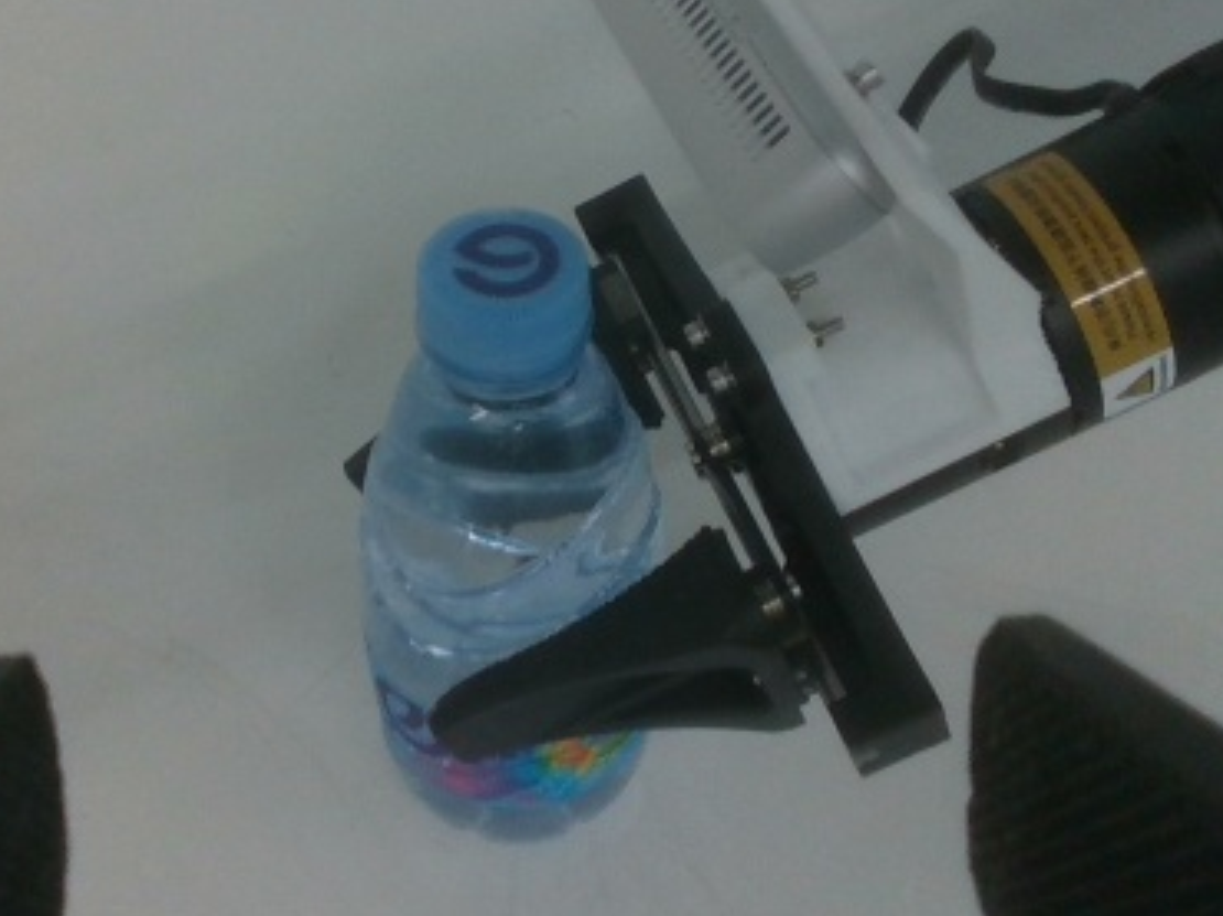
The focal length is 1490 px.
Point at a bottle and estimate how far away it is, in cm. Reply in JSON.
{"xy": [507, 530], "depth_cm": 28.3}
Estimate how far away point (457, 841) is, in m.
0.36
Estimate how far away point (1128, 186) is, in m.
0.28
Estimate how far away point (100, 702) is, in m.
0.39
